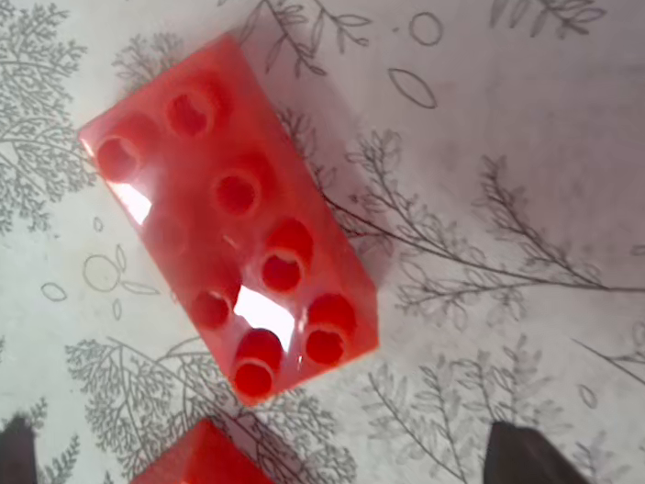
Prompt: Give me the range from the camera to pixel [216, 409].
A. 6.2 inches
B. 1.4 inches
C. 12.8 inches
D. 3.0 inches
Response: A.

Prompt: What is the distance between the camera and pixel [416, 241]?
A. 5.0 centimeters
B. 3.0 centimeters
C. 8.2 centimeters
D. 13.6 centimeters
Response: D.

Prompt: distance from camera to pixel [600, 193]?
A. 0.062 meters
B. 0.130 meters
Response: B.

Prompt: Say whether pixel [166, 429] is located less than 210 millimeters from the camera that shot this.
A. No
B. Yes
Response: B.

